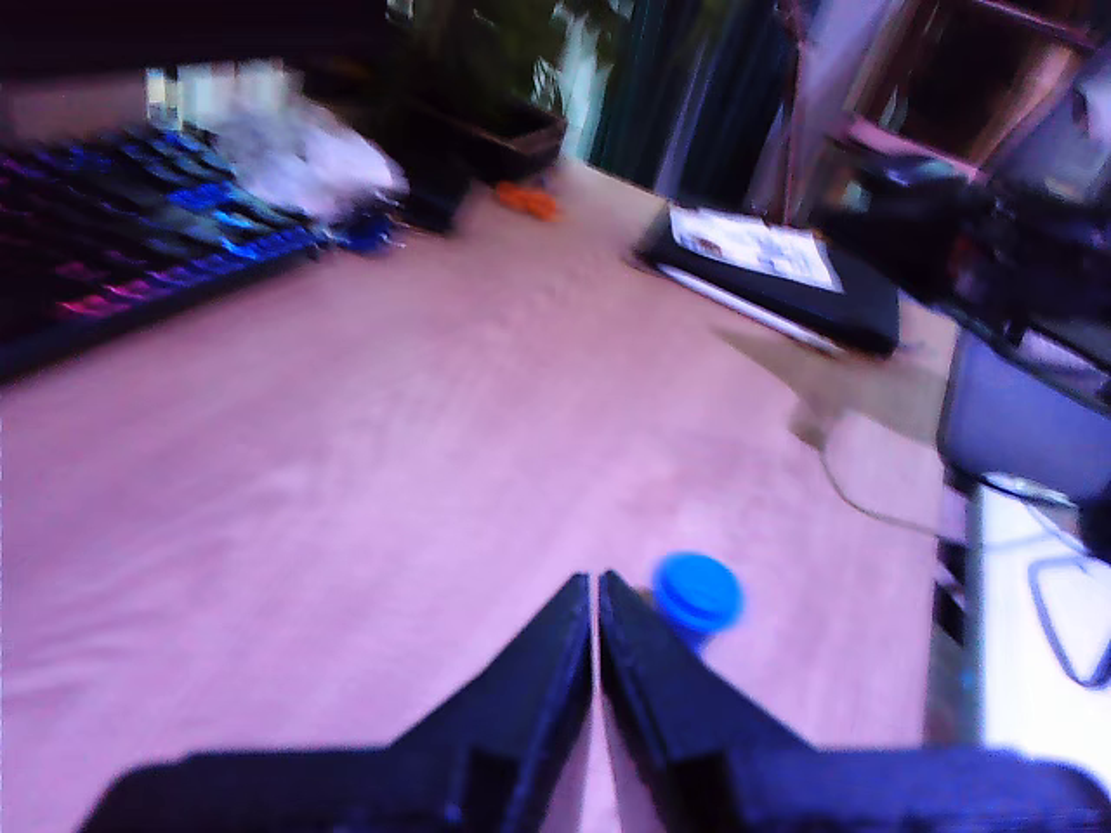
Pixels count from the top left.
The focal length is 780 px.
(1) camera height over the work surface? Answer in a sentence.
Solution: It's 25.1 cm up.
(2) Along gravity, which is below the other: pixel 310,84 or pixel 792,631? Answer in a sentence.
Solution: Pixel 792,631 is lower.
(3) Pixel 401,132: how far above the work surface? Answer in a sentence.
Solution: It's 2.9 cm up.
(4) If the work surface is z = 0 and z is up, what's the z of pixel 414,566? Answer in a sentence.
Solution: Its height is 0.0 cm.
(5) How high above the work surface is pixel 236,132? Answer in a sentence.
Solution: It's 2.8 cm up.
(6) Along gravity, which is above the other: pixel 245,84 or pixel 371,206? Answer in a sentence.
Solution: Pixel 245,84 is higher.
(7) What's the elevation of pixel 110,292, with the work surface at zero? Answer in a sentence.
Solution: Its height is 2.9 cm.
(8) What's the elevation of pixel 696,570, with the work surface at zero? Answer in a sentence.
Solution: It's 3.9 cm up.
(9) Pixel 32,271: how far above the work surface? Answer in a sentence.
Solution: Its height is 3.9 cm.
